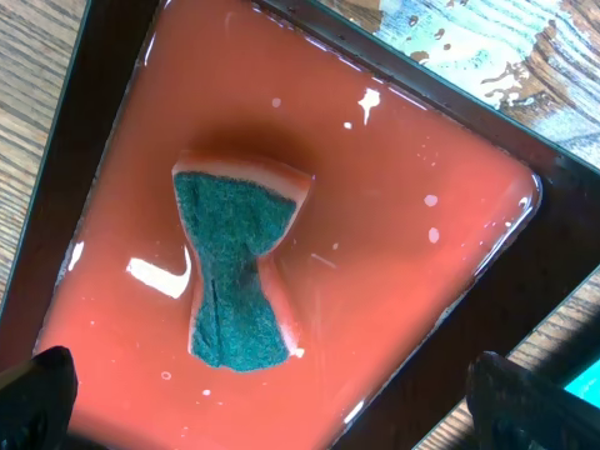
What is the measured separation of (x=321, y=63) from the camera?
0.15 m

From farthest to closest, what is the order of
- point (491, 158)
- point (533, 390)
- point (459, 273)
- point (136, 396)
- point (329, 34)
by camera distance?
1. point (136, 396)
2. point (459, 273)
3. point (491, 158)
4. point (329, 34)
5. point (533, 390)

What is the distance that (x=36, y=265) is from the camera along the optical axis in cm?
16.8

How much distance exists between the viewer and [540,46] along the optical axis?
0.519ft

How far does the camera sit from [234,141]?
6.61 inches

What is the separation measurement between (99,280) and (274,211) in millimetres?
103

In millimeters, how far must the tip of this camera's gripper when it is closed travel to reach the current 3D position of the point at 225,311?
79

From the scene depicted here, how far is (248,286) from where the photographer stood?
0.17m

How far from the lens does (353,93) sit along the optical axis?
16.0 centimetres

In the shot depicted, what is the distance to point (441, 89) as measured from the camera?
134 mm

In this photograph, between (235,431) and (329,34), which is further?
(235,431)

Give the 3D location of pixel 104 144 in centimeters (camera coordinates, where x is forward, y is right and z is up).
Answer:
(16.6, -8.3, 3.4)

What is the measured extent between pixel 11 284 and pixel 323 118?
5.69 inches

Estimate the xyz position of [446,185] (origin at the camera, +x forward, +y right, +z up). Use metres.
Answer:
(0.174, 0.061, 0.016)

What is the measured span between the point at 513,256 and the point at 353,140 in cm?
8.5

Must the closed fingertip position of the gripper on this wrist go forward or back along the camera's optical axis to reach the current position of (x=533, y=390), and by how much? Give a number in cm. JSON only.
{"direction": "back", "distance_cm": 1.9}

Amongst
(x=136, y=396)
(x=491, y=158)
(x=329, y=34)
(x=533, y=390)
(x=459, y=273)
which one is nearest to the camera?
(x=533, y=390)

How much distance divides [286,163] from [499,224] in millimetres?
95

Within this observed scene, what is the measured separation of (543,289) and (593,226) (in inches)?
1.11

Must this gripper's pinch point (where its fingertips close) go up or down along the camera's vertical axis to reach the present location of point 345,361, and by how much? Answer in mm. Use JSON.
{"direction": "down", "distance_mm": 37}

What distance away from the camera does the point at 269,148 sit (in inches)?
6.65

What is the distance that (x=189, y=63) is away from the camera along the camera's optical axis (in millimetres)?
155

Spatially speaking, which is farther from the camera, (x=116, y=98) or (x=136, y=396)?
(x=136, y=396)

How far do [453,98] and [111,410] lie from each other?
0.786ft

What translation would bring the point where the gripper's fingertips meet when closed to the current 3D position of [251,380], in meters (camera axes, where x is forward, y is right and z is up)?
(0.125, -0.019, -0.051)

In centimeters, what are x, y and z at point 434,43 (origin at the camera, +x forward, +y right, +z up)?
(15.8, 5.1, 6.9)
